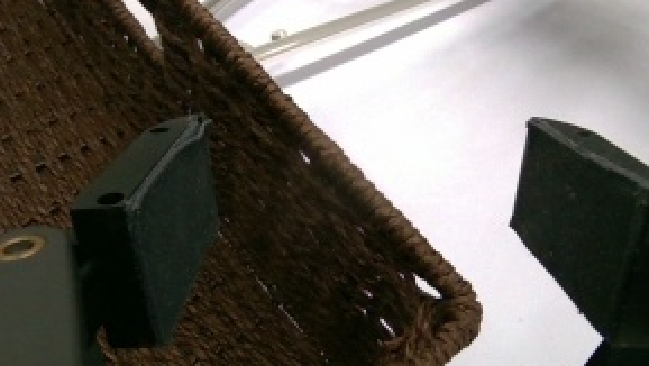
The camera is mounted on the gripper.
[request] what's the real distance the spot at (x=180, y=196) to the spot at (x=88, y=248)
Give it in meters.
[reply] Somewhere around 0.021 meters.
[request] How far does the spot at (x=623, y=270) lie from the point of view of this shot? Give it in meters.
[reply] Approximately 0.081 meters.
[request] dist the spot at (x=214, y=302) to the spot at (x=623, y=270)? Give it in meters.
[reply] About 0.180 meters apart.
[request] Between the spot at (x=70, y=113) and the spot at (x=180, y=196), which is nearer the lens?
[reply] The spot at (x=180, y=196).
[request] what is distance of the spot at (x=88, y=248) to the camera
Give it in meters.
[reply] Approximately 0.079 meters.
